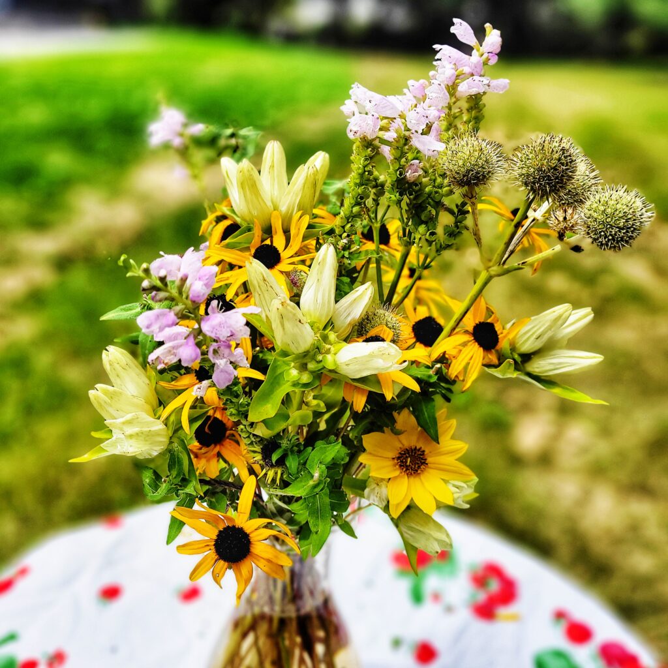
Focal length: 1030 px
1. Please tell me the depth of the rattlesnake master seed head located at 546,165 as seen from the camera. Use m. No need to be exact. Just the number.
0.41
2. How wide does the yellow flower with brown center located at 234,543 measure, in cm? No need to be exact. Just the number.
6
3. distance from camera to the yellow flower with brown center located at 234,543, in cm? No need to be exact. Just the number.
46
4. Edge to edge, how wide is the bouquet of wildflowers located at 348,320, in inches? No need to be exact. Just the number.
10
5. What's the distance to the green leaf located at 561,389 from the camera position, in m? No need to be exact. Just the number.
0.46
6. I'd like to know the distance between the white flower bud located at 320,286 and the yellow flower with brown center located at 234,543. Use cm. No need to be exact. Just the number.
12
